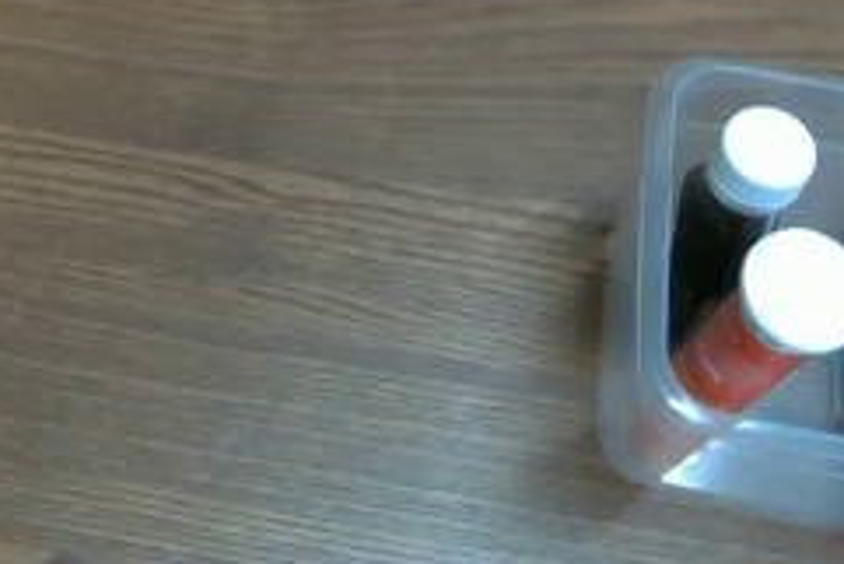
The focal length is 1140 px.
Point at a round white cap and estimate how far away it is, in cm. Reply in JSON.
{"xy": [807, 289], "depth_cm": 30.4}
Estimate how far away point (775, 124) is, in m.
0.36
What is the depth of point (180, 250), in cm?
44.8
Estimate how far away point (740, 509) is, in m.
0.41
